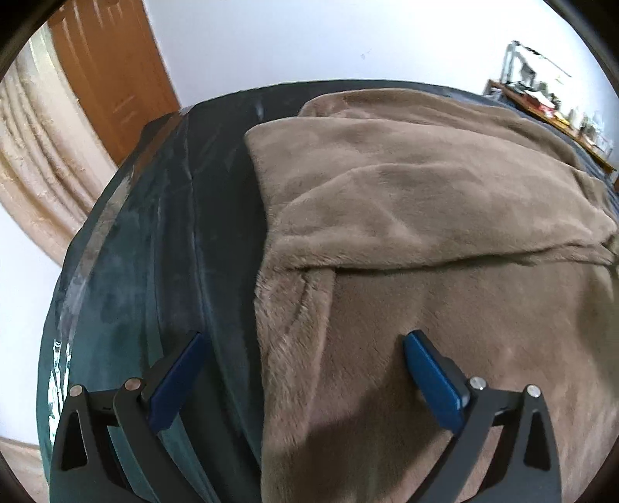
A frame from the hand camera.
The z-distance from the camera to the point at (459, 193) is 12 cm.
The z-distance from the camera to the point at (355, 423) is 9 cm.
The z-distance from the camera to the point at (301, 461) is 8 cm.
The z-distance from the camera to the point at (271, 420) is 9 cm.
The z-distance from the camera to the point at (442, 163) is 14 cm.
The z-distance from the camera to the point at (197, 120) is 31 cm.
